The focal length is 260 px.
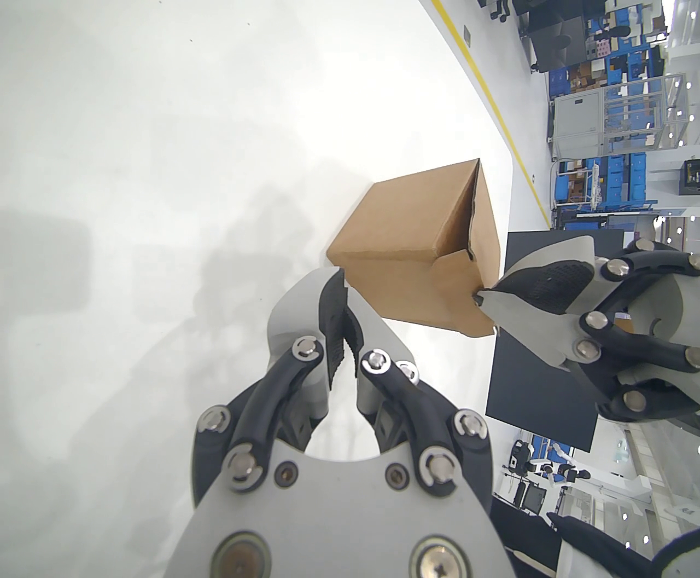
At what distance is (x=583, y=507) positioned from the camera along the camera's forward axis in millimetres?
4000

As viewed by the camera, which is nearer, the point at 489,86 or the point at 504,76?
the point at 489,86

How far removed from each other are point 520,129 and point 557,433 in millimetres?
3732

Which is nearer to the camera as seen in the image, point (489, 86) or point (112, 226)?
point (112, 226)

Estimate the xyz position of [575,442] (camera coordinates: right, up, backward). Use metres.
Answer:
(0.787, -0.504, -0.817)

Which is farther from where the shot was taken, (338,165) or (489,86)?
(489,86)

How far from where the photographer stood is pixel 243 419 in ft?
0.211

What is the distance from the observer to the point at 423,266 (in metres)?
0.138

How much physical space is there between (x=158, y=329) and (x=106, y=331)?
0.019 m

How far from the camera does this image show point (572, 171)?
5.423 m

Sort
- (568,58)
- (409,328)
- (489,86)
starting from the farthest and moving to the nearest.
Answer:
(568,58)
(489,86)
(409,328)

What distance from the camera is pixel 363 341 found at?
3.76 inches

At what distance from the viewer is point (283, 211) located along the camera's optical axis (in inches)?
6.05

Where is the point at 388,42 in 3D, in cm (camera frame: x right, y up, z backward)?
(4.0, 21.2, -21.0)

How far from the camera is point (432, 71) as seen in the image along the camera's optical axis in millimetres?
264

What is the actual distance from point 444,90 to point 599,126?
252.55 inches

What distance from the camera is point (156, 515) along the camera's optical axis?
11.5 centimetres

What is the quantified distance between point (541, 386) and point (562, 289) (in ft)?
3.422

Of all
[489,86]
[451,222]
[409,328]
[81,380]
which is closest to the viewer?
[81,380]

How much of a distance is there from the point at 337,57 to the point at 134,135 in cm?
14.7

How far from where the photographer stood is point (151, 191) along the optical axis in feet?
0.349

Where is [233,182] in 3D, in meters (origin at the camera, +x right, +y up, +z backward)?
(-0.055, 0.056, -0.131)

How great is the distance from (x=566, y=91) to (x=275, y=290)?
6.964 metres
